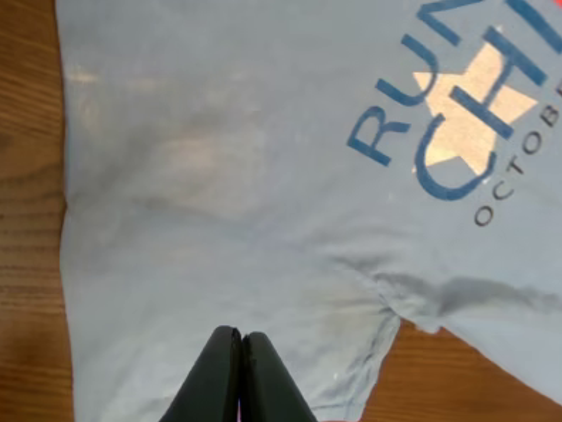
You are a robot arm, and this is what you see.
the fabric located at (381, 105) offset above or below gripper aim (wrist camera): up: 0.002 meters
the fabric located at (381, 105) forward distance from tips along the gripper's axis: 0.170 meters
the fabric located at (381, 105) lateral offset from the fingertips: right: 0.074 meters
